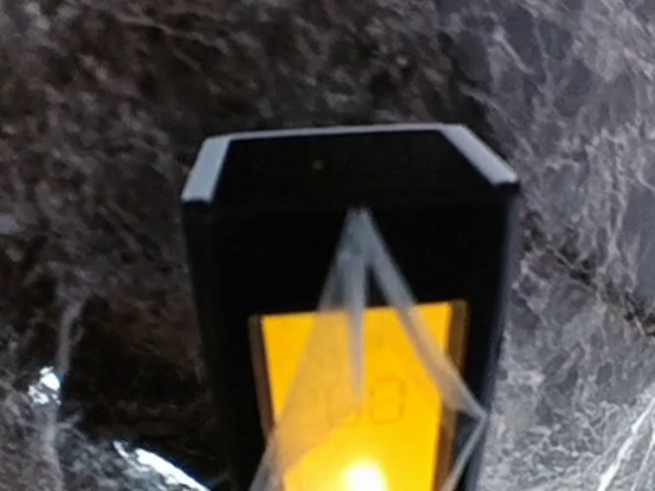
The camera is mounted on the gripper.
Verify: point <522, 391> has smaller depth from the camera than point <63, 67>.
[A] No
[B] Yes
Answer: A
Give the 3D distance separating point <159, 427> and point <654, 179>.
[A] 3.8 inches
[B] 6.4 inches
Answer: A
How much is the distance from point <522, 391> to point <468, 108>?
[A] 2.4 inches
[B] 4.8 inches
Answer: A
which one is more distant point <178, 323> or point <594, 292>
[A] point <594, 292>
[B] point <178, 323>
Answer: A
Quick check: how far is point <63, 67> from point <594, 292>?
[A] 15.0 inches
[B] 3.8 inches
[C] 7.6 inches
[D] 1.9 inches
Answer: B
Need depth of point <159, 427> from the camera.
[A] 1.7 inches
[B] 3.3 inches
Answer: B
